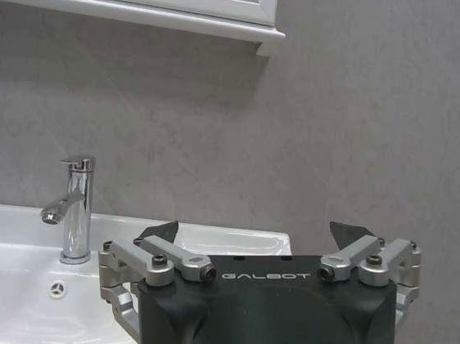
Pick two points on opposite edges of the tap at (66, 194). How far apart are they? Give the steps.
Real span: about 19.3 cm
Edges: (63, 262), (69, 156)
Span in pixels = sqrt((69 - 63)^2 + (262 - 156)^2) = 106 px
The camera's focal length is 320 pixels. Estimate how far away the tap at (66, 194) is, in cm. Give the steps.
Depth = focal length * real span / span in pixels = 320 * 19.3 / 106 = 58.3 cm
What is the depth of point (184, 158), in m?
0.657
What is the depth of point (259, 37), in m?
0.557
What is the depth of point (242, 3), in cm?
54.0
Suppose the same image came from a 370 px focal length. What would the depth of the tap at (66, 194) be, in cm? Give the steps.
Depth = focal length * real span / span in pixels = 370 * 19.3 / 106 = 67.4 cm
